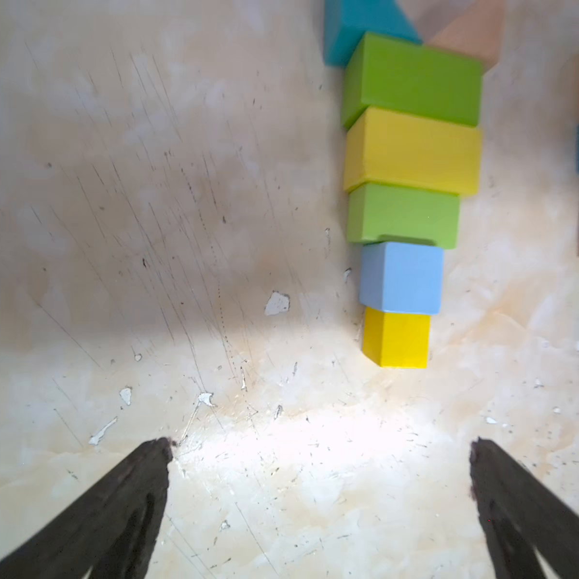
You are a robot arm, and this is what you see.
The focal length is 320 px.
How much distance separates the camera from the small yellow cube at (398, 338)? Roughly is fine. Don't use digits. Fifteen centimetres
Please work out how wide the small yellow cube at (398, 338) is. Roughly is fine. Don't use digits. Three centimetres
